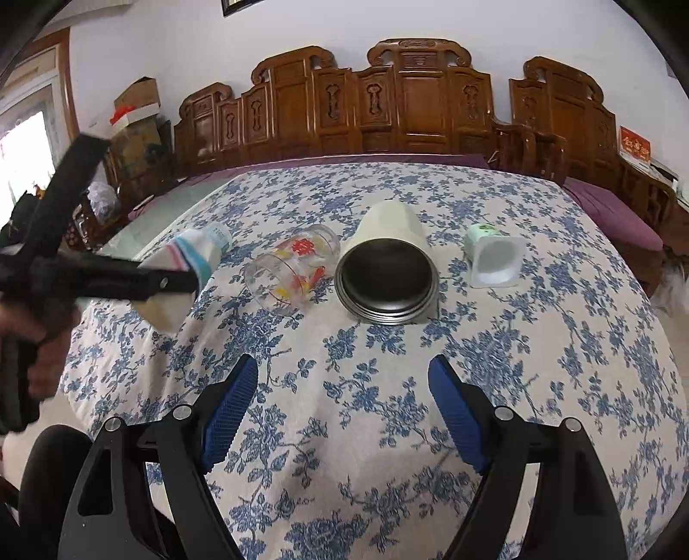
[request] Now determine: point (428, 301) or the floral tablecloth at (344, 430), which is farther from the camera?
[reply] Point (428, 301).
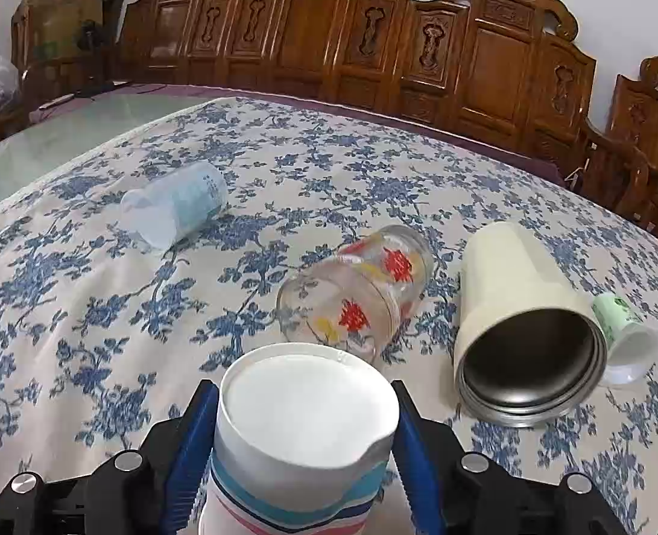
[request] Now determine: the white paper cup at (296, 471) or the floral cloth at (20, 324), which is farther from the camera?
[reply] The floral cloth.
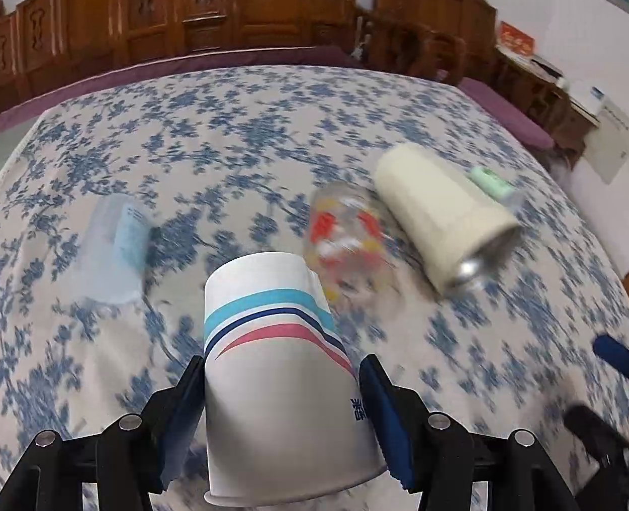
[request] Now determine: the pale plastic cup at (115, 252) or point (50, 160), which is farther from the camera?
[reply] Point (50, 160).
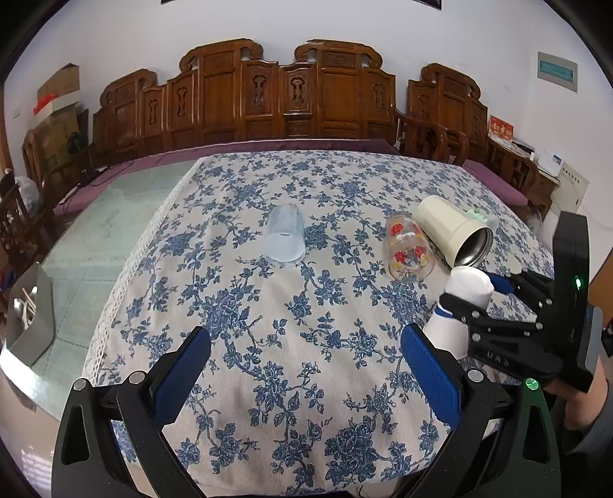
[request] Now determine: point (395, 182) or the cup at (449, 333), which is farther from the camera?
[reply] Point (395, 182).
